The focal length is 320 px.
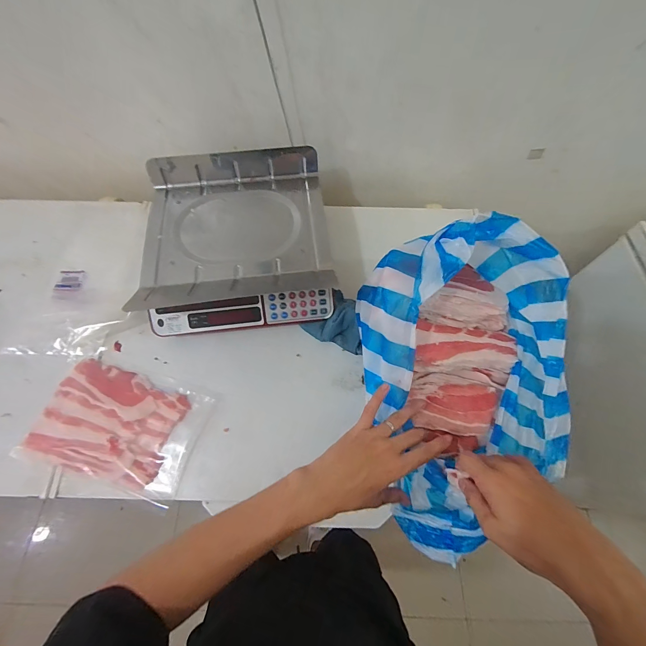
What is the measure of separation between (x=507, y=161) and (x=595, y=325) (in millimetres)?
646

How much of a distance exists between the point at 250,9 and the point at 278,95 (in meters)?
0.12

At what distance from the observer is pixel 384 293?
0.49 meters

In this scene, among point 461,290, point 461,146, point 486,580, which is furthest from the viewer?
point 486,580

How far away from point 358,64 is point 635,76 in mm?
528

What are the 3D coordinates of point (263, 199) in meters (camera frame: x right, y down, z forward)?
(-0.126, -0.259, 0.665)

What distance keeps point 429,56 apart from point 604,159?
1.699ft

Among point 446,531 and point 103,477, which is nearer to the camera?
point 446,531

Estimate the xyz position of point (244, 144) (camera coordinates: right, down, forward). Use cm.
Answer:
(-17.8, -40.5, 71.8)

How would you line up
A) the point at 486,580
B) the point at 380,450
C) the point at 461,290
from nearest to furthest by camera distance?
the point at 380,450, the point at 461,290, the point at 486,580

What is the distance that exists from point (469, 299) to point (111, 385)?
64.3cm

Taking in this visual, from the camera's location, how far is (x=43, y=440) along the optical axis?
54.7 centimetres

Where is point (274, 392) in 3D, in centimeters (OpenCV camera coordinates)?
(-9.2, 13.2, 59.8)

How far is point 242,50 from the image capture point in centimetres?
55.4

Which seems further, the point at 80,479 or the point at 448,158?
the point at 448,158

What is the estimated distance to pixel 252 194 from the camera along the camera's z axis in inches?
26.45

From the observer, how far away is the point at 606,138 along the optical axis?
708 mm

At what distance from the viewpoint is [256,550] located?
1.105ft

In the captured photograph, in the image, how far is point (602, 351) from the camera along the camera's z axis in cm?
99.6

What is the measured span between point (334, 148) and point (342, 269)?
11.27 inches

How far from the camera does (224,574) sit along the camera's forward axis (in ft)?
1.08

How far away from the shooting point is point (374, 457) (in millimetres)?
372

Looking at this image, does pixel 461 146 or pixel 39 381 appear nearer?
pixel 39 381
